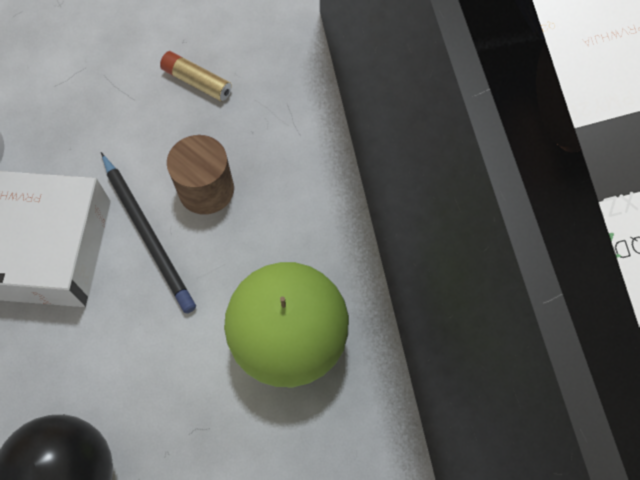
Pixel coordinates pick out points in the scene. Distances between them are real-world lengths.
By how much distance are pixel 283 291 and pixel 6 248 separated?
0.545 ft

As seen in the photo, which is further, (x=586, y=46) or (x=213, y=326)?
(x=213, y=326)

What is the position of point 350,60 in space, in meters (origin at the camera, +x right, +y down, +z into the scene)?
(0.018, -0.104, 0.405)

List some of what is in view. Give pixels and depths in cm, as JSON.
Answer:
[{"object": "pen", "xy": [149, 238], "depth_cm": 42.3}]

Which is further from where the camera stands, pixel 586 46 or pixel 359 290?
pixel 359 290

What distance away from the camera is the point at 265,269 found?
0.368 meters

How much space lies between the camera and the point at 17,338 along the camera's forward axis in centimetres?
40.7

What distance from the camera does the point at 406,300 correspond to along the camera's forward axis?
363 mm

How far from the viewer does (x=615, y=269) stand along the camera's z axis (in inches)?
16.46

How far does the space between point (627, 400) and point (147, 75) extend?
365 mm

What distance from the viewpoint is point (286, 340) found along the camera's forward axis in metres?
0.345

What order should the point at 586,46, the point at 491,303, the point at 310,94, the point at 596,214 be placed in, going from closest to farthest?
1. the point at 491,303
2. the point at 586,46
3. the point at 596,214
4. the point at 310,94

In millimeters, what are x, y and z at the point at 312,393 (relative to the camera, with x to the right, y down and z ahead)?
(-4, 86, 393)

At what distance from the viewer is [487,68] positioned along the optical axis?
47.9 centimetres

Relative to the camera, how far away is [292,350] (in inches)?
13.63

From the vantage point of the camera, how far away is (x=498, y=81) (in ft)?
1.558

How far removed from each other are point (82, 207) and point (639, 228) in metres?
0.297

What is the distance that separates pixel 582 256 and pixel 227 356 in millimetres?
219
